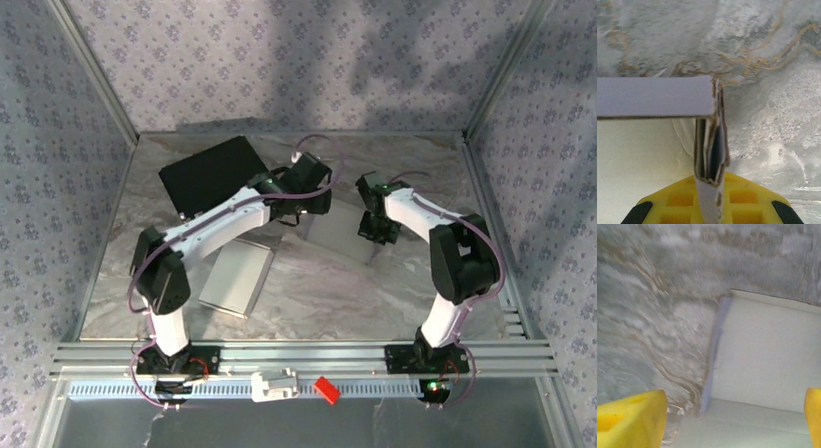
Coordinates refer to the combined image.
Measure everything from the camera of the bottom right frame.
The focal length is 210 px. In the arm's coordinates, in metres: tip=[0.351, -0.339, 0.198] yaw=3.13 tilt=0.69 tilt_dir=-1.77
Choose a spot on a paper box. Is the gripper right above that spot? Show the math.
Paper box: pixel (789, 353)
Going straight down, the gripper lands at: (713, 382)
Gap right in the image ≈ 0.101 m
Gap up in the image ≈ 0.036 m
Image right, in the arm's axes = (cos(yaw), sin(yaw)) = (cos(3.13), sin(3.13)) = (-1.000, 0.012)
Image up, in the arm's axes = (-sin(yaw), cos(yaw)) = (-0.012, -1.000)
Move = gap right × image right + gap up × image up = 0.101 × (-1.000, 0.012) + 0.036 × (-0.012, -1.000) = (-0.101, -0.035) m
Goal = tip + move = (0.351, -0.339) + (-0.101, -0.035) = (0.250, -0.374) m
Distance to move = √((-0.101)² + (-0.035)²) = 0.107 m
Lined up (within 0.02 m)? 0.107 ≥ 0.02, so no
